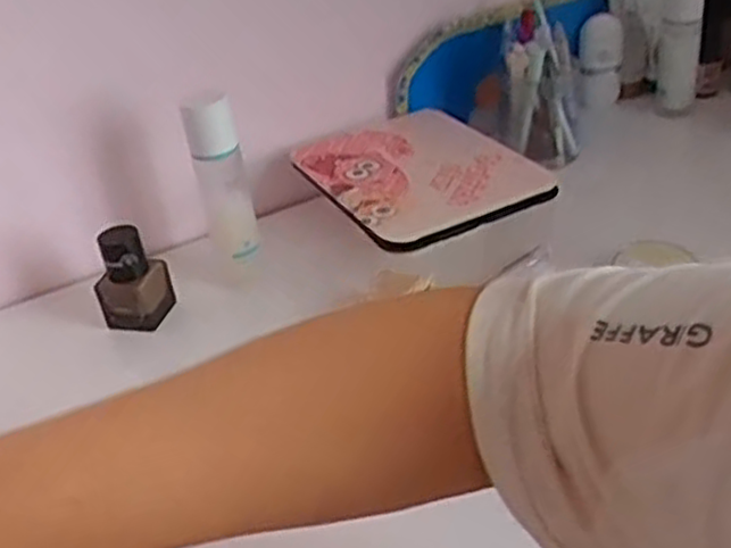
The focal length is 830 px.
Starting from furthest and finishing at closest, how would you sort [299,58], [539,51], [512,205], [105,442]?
[299,58]
[539,51]
[512,205]
[105,442]

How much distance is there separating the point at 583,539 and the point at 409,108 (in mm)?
649

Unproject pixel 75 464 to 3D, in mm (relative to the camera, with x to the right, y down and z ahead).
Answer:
(-95, 63, 273)

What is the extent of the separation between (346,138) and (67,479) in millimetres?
587

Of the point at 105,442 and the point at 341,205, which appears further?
the point at 341,205

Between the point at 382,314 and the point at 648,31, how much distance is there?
70.2cm

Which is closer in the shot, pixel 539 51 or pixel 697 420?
pixel 697 420

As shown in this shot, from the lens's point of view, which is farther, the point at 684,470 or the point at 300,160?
the point at 300,160

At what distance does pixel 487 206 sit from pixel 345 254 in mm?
125

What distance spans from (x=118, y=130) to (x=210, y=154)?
0.401 feet

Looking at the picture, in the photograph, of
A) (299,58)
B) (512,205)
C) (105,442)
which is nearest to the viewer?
(105,442)

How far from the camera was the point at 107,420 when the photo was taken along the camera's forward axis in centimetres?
28.8

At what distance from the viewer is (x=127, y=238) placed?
0.685 metres

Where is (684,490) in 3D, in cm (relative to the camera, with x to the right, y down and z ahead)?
(9.9, 6.7, 25.8)

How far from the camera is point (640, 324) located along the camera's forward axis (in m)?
0.282

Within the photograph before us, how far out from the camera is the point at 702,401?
0.253m

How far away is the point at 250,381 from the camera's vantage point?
301 mm

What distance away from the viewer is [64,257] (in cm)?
78.1

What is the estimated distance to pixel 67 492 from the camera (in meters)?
0.269

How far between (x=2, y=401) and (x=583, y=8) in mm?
713

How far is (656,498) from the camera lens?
0.870ft

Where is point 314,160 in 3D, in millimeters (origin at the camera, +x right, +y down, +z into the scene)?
(-49, -109, 804)

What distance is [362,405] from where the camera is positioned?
0.986 ft
